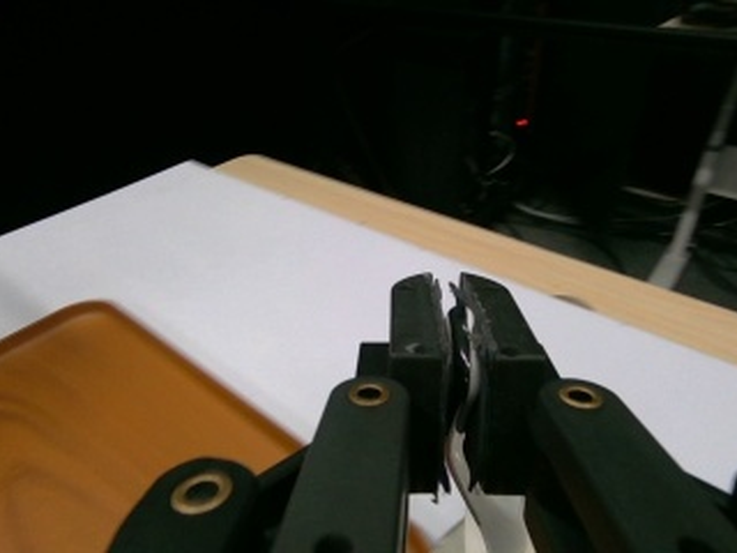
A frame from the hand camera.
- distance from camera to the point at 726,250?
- 163.7 cm
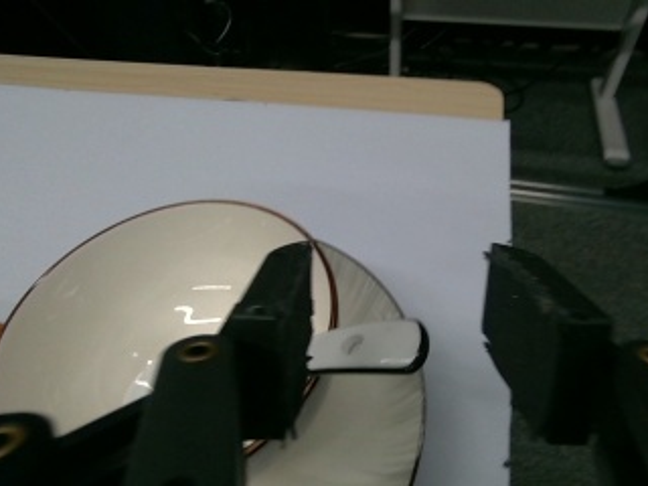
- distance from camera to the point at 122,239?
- 18.3 cm
